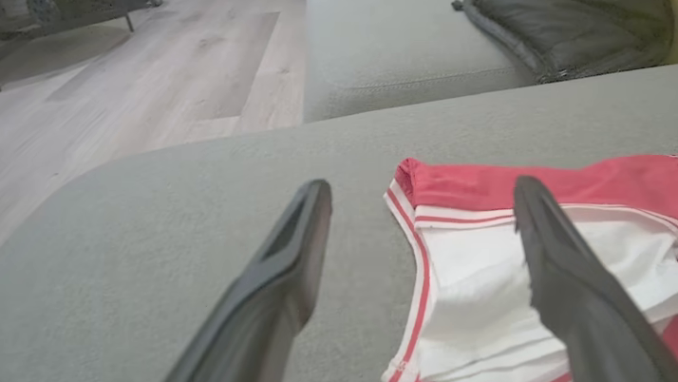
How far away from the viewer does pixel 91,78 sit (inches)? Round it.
Approximately 77 in.
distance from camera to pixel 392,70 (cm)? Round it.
Depth: 65 cm.
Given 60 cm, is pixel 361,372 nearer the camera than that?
yes
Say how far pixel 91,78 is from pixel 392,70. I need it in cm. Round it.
Approximately 169 cm.
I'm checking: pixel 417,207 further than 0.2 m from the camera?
yes
